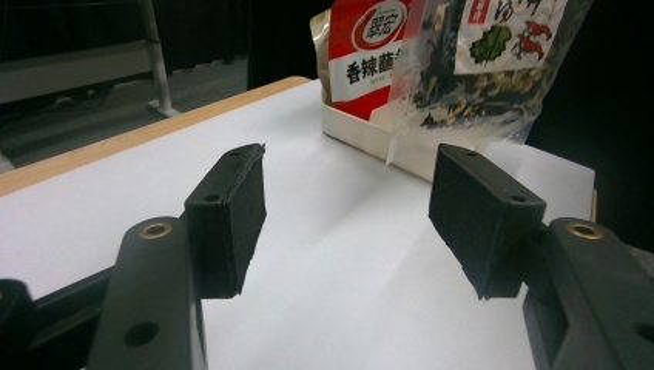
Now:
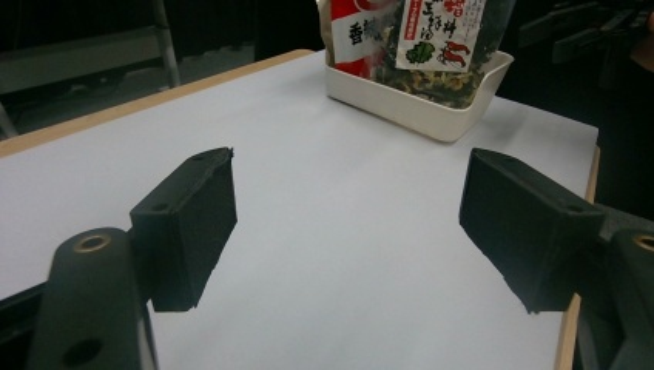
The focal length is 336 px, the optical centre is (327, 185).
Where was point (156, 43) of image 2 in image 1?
[147, 58]
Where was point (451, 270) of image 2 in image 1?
[457, 342]
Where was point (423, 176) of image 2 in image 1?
[424, 227]
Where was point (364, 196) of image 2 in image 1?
[364, 252]
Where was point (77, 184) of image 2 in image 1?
[56, 239]
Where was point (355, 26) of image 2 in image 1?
[353, 66]
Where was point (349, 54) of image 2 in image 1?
[346, 93]
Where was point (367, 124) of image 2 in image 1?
[365, 164]
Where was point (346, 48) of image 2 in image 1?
[343, 87]
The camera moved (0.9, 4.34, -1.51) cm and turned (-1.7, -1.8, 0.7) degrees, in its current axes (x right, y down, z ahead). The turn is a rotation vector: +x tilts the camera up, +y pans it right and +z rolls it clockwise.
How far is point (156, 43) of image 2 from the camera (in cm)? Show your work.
In image 1: (147, 58)
Lens distortion: small
Corrected for the turn = (147, 58) rotated by (1.7, 1.8, -0.7) degrees = (157, 51)
Parallax in y = 51 − 43 = 8 px, too small to triangulate
Depth by eye ≈ 173.2 cm
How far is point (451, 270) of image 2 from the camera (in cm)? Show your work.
In image 1: (457, 342)
Lens distortion: small
Corrected for the turn = (457, 342) rotated by (1.7, 1.8, -0.7) degrees = (469, 330)
Parallax in y = 330 − 270 = 60 px
Pixels from centre = 330 − 185 = 145 px
Depth = (focal length × move down − pixels from centre × move ahead) ÷ parallax = (336 × 4.34 − 145 × (-1.51)) ÷ 60 = (1458.24 − (-218.95)) ÷ 60 = 1677.19 ÷ 60 = 28.0 cm
